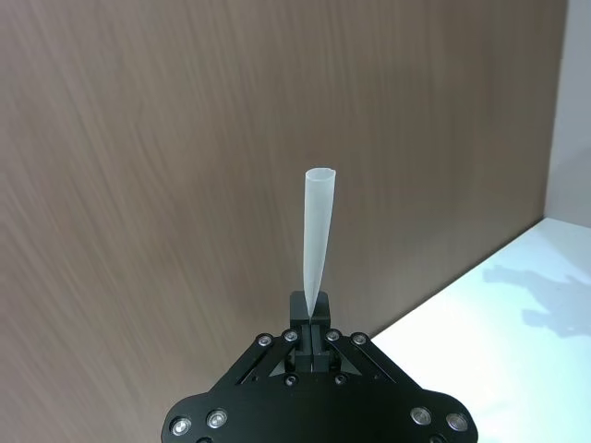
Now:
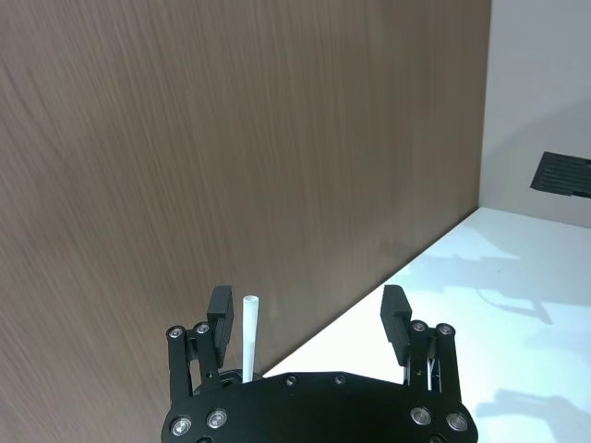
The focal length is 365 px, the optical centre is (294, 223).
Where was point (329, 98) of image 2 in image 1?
[390, 128]
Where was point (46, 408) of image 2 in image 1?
[159, 386]
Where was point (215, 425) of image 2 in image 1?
on the gripper
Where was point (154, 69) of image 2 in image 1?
[243, 123]
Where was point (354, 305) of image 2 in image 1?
[408, 311]
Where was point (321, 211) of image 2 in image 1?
[380, 229]
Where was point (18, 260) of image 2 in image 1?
[143, 277]
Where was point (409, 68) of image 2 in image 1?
[471, 90]
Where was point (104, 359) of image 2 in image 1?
[199, 352]
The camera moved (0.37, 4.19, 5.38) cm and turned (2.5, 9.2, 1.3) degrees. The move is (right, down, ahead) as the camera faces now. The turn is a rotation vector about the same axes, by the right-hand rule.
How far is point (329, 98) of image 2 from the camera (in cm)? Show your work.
Same point in image 1: (390, 128)
Lens distortion: small
Without the rotation = (390, 128) rotated by (-2.5, -9.2, -1.3) degrees = (327, 146)
Disparity in y = 146 − 98 = 48 px
Pixels from centre = 146 − 223 = -77 px
Depth = (focal length × move down − pixels from centre × move ahead) ÷ disparity = (365 × 4.19 − (-77) × 5.38) ÷ 48 = (1529.35 − (-414.26)) ÷ 48 = 1943.61 ÷ 48 = 40.5 cm
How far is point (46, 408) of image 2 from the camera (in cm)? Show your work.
Same point in image 1: (159, 386)
Lens distortion: small
Without the rotation = (159, 386) rotated by (-2.5, -9.2, -1.3) degrees = (88, 423)
Disparity in x = 88 − 46 = 42 px
Pixels from centre = 88 − 294 = -206 px
Depth = (focal length × move right − pixels from centre × move ahead) ÷ disparity = (365 × 0.37 − (-206) × 5.38) ÷ 42 = (135.05 − (-1108.28)) ÷ 42 = 1243.33 ÷ 42 = 29.6 cm
